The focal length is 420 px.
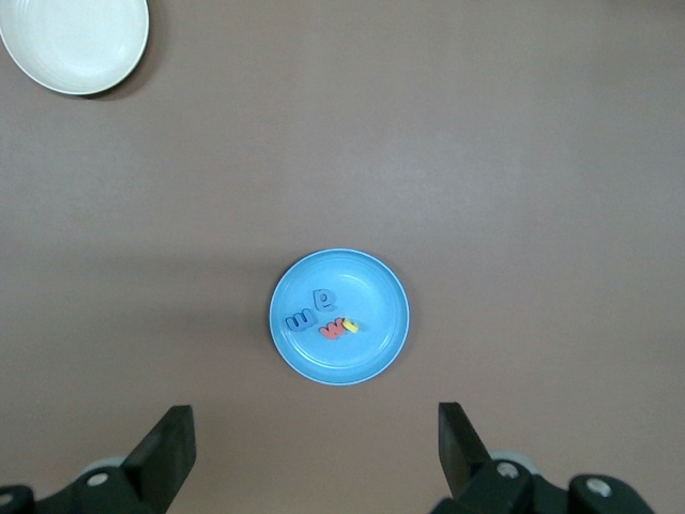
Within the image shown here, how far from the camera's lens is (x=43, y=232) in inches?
23.39

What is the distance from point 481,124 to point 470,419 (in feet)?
1.42

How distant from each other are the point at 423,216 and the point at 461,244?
69 millimetres

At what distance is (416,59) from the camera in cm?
57.2

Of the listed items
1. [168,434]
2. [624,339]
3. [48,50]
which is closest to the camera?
[168,434]

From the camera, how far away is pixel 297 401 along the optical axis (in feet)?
2.04

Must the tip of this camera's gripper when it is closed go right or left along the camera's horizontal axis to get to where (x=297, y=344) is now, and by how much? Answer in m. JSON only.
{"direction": "left", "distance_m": 0.059}

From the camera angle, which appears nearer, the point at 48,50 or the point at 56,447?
the point at 48,50

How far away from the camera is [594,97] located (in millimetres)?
578

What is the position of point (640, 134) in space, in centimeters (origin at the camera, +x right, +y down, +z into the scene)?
(42.0, -17.7, 58.3)

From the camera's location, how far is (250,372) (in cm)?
61.6

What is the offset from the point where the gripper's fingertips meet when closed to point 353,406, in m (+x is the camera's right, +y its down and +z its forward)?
(0.024, 0.162, 0.458)

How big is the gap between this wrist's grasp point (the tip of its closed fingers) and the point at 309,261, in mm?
424

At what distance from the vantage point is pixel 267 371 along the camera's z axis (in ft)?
2.02

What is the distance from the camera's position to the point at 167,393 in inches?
24.35

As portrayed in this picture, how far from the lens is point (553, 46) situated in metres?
0.57

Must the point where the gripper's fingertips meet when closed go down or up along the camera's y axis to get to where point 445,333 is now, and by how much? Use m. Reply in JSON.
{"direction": "down", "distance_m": 0.051}

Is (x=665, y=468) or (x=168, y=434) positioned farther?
(x=665, y=468)

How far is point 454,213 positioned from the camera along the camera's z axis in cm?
59.4

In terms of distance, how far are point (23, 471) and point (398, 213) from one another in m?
0.69

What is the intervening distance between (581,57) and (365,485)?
2.301 ft

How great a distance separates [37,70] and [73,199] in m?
0.18

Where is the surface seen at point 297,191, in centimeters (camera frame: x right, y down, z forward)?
(-6.8, -9.6, 59.0)

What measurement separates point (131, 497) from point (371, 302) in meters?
0.52

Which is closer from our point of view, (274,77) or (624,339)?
(274,77)

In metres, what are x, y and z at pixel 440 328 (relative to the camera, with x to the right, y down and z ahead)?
(0.141, 0.102, 0.610)

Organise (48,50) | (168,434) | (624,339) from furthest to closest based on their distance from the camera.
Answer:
(624,339) → (48,50) → (168,434)
